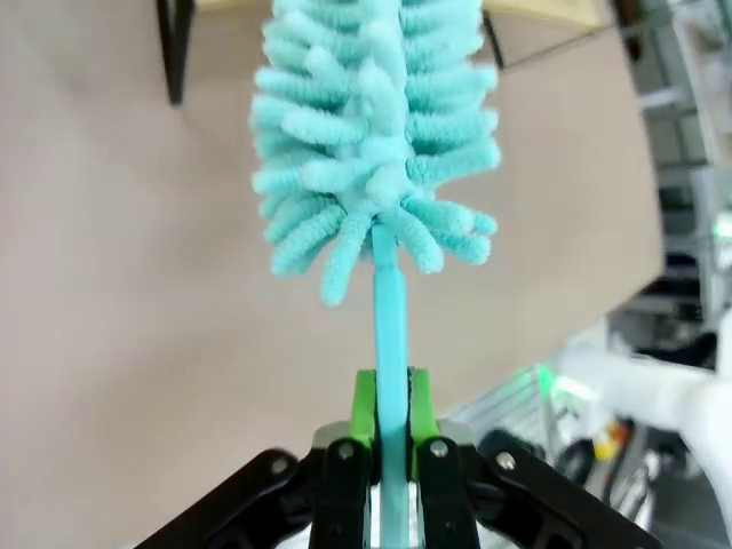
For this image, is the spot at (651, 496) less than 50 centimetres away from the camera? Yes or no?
no
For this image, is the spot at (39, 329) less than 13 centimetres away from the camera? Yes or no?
no
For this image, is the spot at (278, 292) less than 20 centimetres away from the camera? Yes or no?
no
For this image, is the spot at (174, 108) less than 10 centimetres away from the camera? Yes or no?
no
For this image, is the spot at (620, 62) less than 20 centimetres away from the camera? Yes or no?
no
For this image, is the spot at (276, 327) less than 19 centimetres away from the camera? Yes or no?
no
